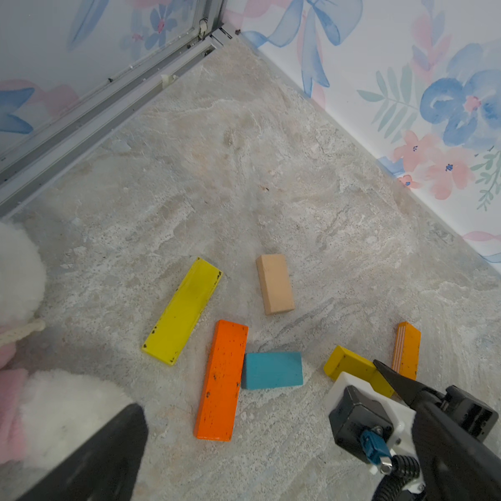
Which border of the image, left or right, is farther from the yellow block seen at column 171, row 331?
Right
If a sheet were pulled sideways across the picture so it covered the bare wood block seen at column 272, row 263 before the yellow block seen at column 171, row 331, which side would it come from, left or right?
Right
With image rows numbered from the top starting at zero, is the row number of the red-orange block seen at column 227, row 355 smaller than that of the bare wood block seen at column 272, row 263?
No
